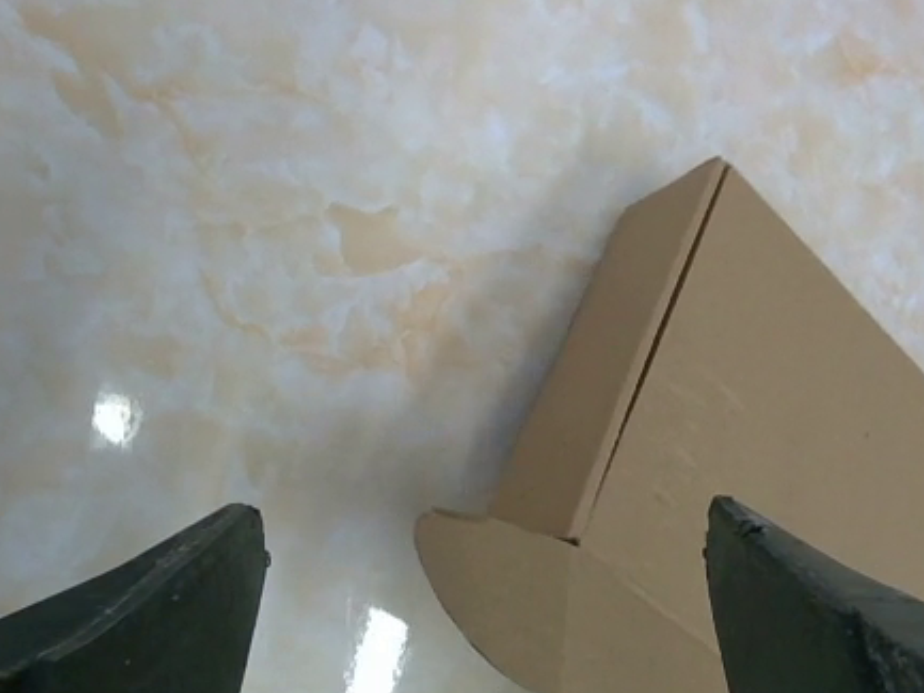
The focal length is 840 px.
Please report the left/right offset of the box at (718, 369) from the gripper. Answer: Maybe 9.2 centimetres right.
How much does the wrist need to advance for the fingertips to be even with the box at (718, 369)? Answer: Still 14.2 centimetres.
